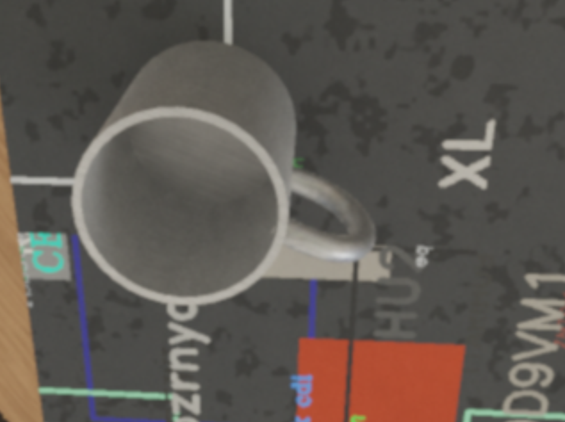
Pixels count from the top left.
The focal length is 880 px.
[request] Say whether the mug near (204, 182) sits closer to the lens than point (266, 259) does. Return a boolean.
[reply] false
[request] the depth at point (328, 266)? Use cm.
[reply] 39.5 cm, roughly.
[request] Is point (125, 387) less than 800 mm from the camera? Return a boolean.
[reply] true
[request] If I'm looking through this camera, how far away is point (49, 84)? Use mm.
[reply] Looks like 364 mm.
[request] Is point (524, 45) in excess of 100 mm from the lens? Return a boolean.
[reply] true
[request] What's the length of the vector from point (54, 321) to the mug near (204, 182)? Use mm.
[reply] The distance is about 107 mm.
